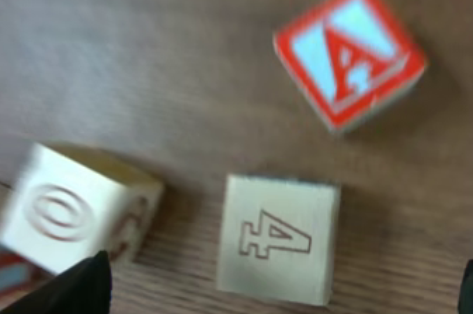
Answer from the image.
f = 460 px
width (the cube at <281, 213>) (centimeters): 3.0
